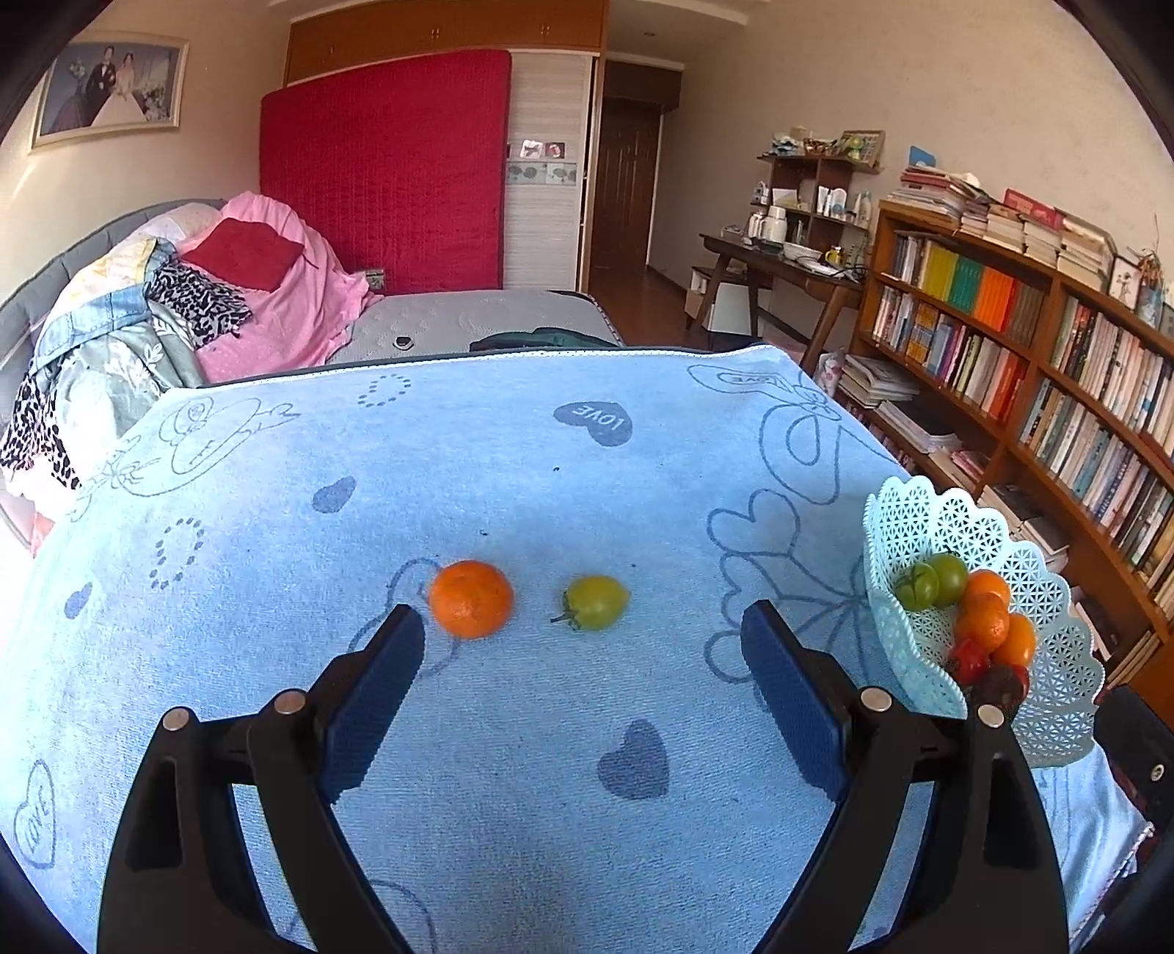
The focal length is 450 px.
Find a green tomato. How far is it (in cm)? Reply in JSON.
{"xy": [596, 602], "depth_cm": 20.8}
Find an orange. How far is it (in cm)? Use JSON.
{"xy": [470, 599], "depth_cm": 19.4}
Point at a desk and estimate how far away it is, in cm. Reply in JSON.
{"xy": [221, 514], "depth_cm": 24.4}
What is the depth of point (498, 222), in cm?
252.5
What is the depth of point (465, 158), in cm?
221.6
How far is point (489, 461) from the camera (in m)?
0.32
